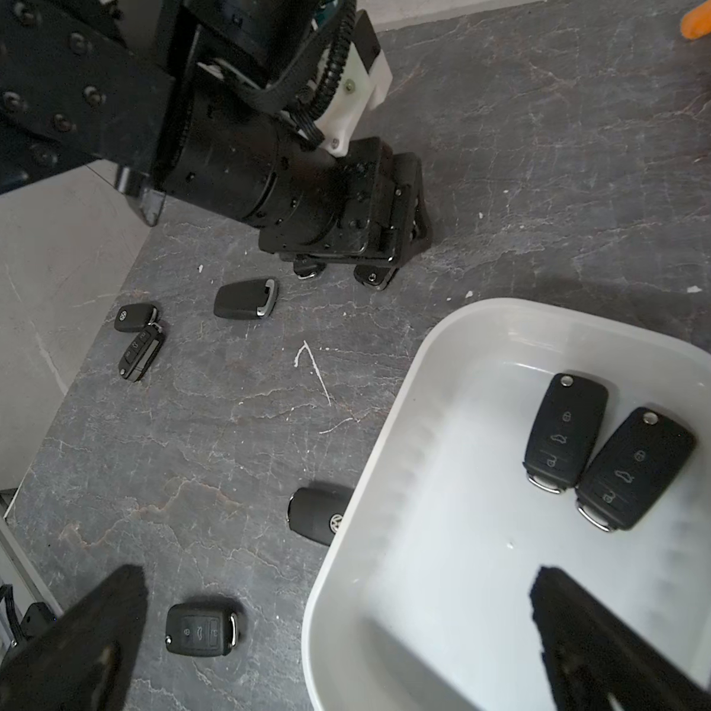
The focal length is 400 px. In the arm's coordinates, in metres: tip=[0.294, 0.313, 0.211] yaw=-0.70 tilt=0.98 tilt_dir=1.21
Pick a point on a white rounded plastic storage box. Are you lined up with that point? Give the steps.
White rounded plastic storage box: pixel (419, 630)
Where the gripper would land if it went straight down: (481, 566)
Gap right in the picture ≈ -0.043 m
Gap up in the picture ≈ -0.035 m
Picture right, in the arm's axes = (cos(yaw), sin(yaw)) = (cos(-0.70), sin(-0.70)) = (0.765, -0.644)
Picture up, in the arm's axes = (-sin(yaw), cos(yaw)) = (0.644, 0.765)
Move = gap right * picture right + gap up * picture up = -0.043 * (0.765, -0.644) + (-0.035) * (0.644, 0.765) = (-0.055, 0.001) m
Goal = tip + move = (0.294, 0.313) + (-0.055, 0.001) = (0.239, 0.314) m
Length of the move = sqrt((-0.055)^2 + 0.001^2) = 0.055 m
Lined up (within 0.02 m)? 0.055 >= 0.02, so no
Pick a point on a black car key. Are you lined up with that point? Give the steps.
Black car key: pixel (636, 465)
Where the gripper would land if it went straight down: (481, 566)
Gap right in the picture ≈ 0.092 m
Gap up in the picture ≈ 0.049 m
Picture right, in the arm's axes = (cos(yaw), sin(yaw)) = (cos(-0.70), sin(-0.70)) = (0.765, -0.644)
Picture up, in the arm's axes = (-sin(yaw), cos(yaw)) = (0.644, 0.765)
Move = gap right * picture right + gap up * picture up = 0.092 * (0.765, -0.644) + 0.049 * (0.644, 0.765) = (0.102, -0.022) m
Goal = tip + move = (0.294, 0.313) + (0.102, -0.022) = (0.396, 0.291) m
Length of the move = sqrt(0.102^2 + (-0.022)^2) = 0.104 m
Lined up (within 0.02 m)? 0.104 >= 0.02, so no
